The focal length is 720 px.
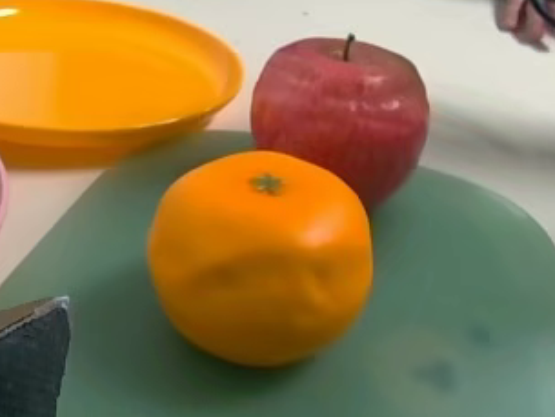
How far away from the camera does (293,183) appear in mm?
226

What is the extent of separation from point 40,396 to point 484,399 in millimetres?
191

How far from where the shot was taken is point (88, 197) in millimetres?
312

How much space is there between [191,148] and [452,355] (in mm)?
168

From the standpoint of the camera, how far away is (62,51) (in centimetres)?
44.4

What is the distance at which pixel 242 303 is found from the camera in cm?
20.9

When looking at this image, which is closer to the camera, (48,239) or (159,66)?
(48,239)

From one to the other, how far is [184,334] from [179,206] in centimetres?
4.1

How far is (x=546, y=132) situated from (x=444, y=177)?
0.129m

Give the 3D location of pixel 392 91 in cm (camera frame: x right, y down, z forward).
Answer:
(4.5, -4.6, 28.9)

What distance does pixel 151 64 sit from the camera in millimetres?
449

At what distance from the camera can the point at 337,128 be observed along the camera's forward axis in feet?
0.931

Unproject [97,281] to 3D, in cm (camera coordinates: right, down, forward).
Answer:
(-6.7, 2.7, 26.6)

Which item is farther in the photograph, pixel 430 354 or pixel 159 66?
pixel 159 66

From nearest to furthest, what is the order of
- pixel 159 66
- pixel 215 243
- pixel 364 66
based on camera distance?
1. pixel 215 243
2. pixel 364 66
3. pixel 159 66

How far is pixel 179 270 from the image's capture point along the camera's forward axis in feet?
0.707

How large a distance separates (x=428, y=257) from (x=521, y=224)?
0.223 feet

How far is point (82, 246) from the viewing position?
11.16 inches

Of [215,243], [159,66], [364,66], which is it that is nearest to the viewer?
[215,243]

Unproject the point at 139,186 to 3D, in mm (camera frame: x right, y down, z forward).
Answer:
(-62, -10, 324)

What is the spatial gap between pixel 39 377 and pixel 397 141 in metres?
0.222

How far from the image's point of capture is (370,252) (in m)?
0.232
